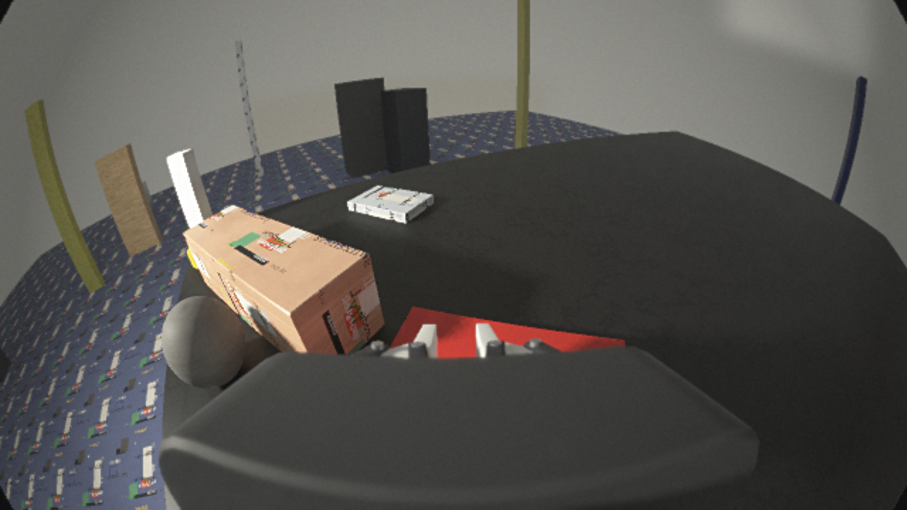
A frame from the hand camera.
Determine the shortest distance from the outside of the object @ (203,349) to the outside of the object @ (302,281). 1.2 cm
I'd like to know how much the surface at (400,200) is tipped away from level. 0 deg
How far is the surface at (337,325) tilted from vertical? 0 deg
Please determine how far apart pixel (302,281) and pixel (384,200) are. 24.7 cm
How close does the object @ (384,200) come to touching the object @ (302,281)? 14.3 cm
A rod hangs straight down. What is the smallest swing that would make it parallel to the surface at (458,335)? 90 deg
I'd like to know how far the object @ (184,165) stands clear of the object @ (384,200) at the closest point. 20.9 cm
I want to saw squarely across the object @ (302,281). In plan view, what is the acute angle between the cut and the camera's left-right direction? 60 deg
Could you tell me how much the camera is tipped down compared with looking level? 33 deg
